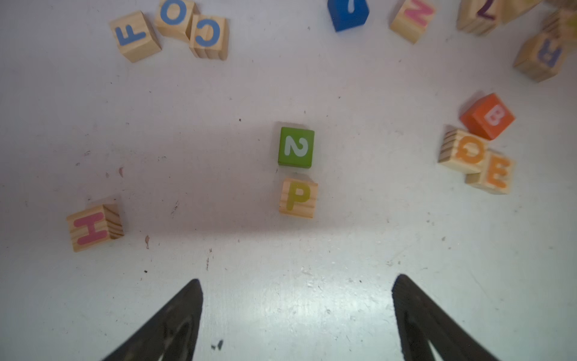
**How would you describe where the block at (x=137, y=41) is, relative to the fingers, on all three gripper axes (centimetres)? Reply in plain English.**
13.4cm left, 10.8cm up and 14.6cm forward to get there.

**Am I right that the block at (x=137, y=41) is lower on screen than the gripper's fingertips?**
Nope.

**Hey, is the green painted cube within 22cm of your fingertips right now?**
Yep.

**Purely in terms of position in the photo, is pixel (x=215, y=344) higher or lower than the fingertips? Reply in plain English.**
In the photo, pixel (x=215, y=344) appears lower than the fingertips.

